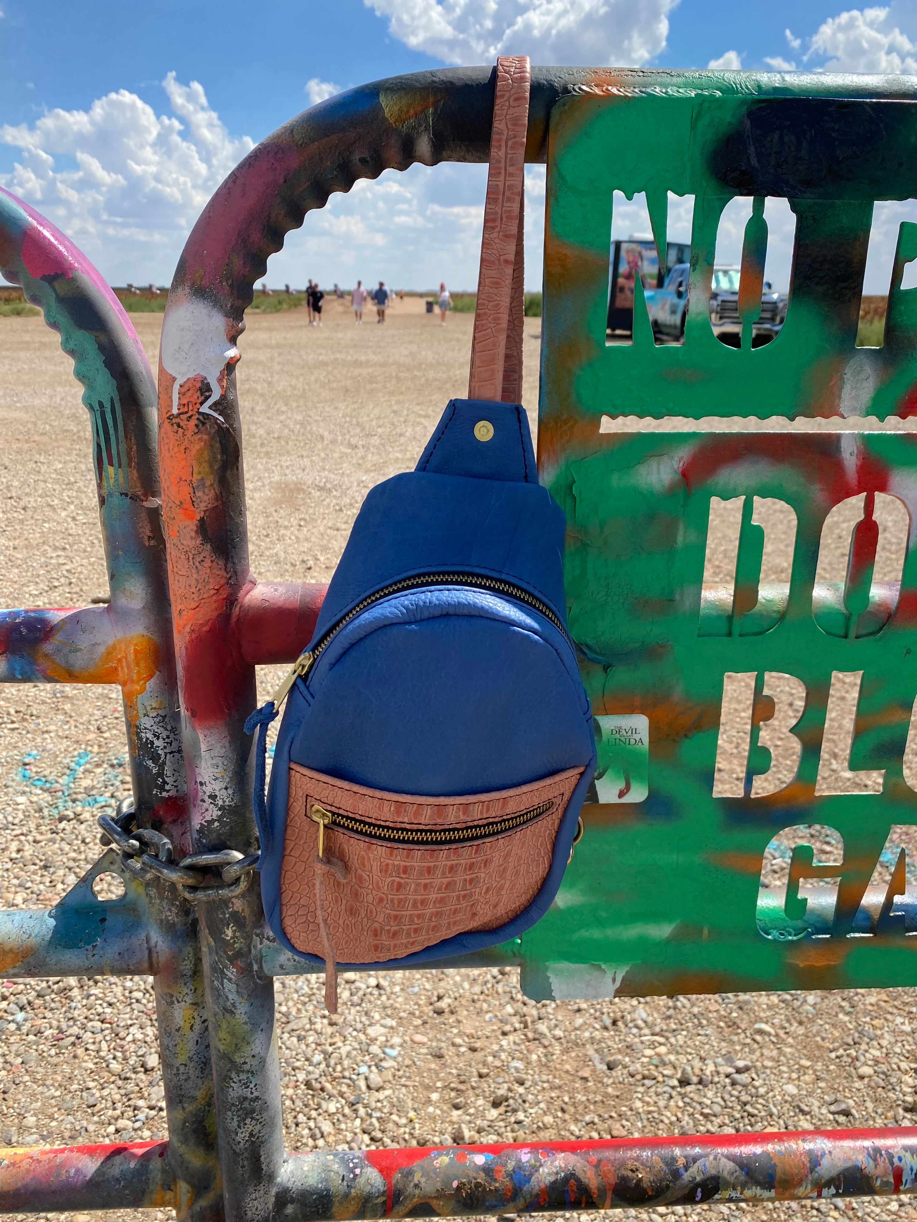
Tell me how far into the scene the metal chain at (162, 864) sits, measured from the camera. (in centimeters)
about 78.9 centimeters
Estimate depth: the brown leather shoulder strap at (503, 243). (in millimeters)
about 701 millimeters
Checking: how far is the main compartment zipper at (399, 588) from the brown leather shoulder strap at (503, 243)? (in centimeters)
about 19.9 centimeters
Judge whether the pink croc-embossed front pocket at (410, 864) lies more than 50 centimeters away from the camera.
yes
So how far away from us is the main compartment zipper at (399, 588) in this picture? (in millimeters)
about 680 millimeters
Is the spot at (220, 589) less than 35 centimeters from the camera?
no
